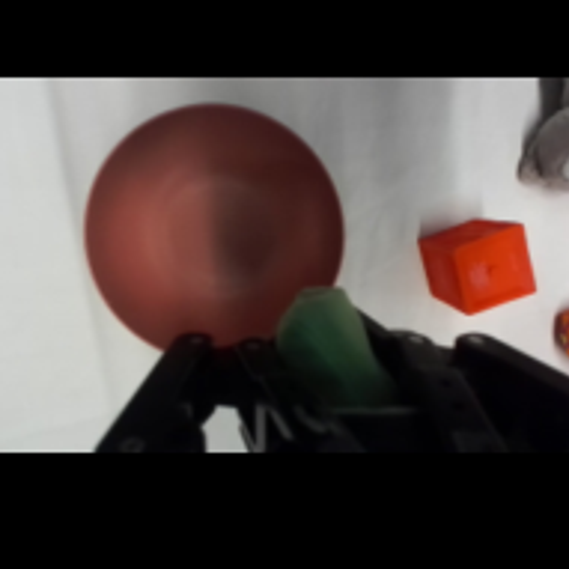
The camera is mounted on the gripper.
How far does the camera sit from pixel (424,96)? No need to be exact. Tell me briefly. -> Along the camera's viewing axis, pixel (424,96) is 0.29 m out.
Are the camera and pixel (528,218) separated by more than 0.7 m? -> no
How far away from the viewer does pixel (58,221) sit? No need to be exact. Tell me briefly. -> The z-distance from the camera to pixel (58,221) is 0.28 m.
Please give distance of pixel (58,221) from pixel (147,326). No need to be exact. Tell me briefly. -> The distance of pixel (58,221) from pixel (147,326) is about 0.12 m.
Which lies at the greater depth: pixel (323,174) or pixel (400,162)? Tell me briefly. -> Between pixel (323,174) and pixel (400,162), the greater distance from the camera belongs to pixel (400,162).
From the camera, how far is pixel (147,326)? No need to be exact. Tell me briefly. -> The distance between the lens and pixel (147,326) is 0.26 m.
